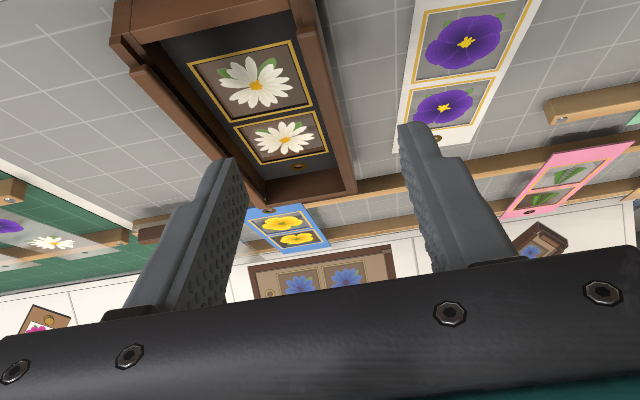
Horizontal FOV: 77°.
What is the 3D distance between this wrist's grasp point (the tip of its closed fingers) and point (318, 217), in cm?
20.8

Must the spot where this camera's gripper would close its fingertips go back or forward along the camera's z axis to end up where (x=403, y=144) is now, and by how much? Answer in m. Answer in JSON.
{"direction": "back", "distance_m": 0.021}

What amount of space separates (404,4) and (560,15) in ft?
0.225

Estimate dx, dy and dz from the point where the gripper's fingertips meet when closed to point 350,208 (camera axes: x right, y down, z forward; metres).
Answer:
(0.027, 0.021, 0.194)

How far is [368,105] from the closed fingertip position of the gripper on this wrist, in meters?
0.071

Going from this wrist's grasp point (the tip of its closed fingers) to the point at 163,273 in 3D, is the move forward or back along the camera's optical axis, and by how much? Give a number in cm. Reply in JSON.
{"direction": "back", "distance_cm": 5.2}

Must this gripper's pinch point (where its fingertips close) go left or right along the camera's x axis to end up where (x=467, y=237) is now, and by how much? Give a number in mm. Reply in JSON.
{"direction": "right", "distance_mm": 32}

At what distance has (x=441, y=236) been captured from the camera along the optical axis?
0.298 ft

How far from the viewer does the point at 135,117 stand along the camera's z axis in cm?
19.5

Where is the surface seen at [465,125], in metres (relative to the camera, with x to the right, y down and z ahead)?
(0.085, -0.044, 0.236)

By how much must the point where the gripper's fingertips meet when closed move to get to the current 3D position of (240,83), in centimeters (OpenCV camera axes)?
(-3.4, -3.6, 2.0)

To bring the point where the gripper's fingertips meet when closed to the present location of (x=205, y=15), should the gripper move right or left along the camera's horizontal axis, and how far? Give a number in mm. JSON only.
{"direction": "left", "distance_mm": 36}

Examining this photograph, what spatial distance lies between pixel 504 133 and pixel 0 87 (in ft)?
0.863

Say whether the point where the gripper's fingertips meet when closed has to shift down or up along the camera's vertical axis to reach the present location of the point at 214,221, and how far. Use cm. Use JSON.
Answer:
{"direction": "down", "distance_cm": 2.0}

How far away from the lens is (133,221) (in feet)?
1.029

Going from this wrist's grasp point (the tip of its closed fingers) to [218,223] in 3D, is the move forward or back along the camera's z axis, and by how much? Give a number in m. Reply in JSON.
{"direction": "back", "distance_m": 0.029}

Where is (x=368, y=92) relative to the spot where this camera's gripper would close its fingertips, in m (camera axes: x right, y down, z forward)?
(0.024, -0.039, 0.046)

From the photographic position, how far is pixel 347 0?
0.146m

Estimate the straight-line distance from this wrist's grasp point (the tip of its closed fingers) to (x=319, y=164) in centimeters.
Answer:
9.8

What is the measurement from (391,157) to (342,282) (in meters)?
0.200
